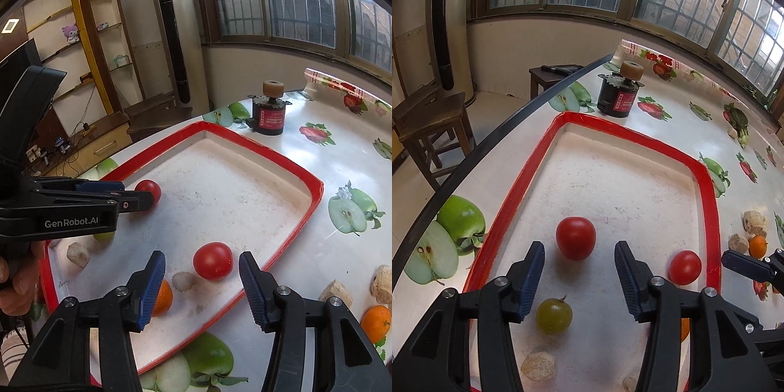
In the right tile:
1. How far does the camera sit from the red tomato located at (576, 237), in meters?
0.132m.
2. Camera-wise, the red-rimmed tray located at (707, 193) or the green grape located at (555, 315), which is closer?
The green grape is closer.
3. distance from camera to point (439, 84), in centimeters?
Estimated at 101.0cm.
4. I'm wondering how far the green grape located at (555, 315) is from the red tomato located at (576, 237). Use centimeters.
~5.8cm
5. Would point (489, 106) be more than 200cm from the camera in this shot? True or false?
False.
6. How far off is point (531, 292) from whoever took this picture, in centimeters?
It's about 7.8cm away.
